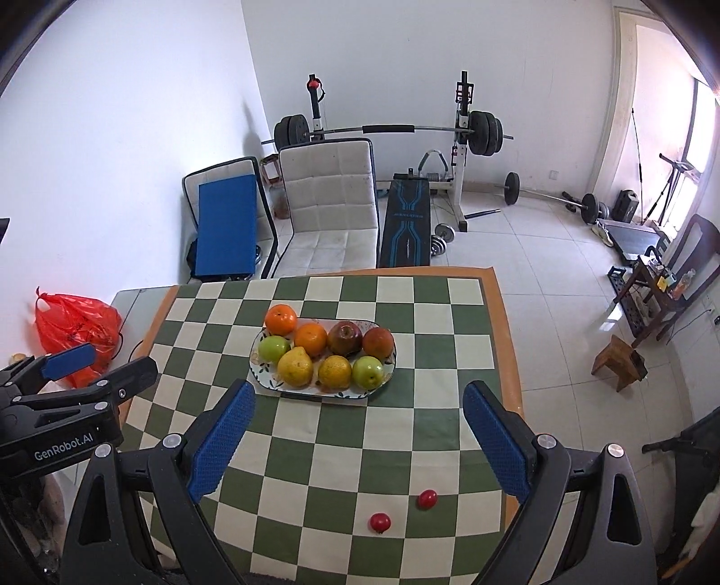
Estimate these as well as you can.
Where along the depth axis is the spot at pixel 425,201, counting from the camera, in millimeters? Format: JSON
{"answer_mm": 1753}
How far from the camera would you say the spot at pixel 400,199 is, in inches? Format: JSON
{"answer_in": 70.4}
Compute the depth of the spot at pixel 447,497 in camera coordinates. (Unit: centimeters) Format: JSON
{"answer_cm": 34.4}
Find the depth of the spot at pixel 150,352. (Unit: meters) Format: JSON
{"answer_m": 0.564}
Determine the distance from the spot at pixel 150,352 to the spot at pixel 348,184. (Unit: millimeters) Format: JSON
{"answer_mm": 962}
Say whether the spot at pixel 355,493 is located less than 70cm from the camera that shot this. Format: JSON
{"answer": true}
